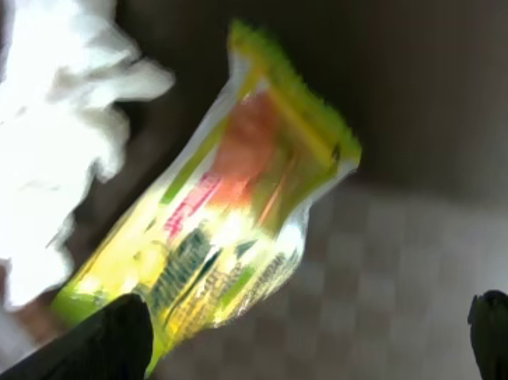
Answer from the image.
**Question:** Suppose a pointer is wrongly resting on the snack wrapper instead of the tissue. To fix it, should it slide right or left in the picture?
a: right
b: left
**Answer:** b

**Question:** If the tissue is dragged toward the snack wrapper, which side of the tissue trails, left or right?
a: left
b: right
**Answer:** a

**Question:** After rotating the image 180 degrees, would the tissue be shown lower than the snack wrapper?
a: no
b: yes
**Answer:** b

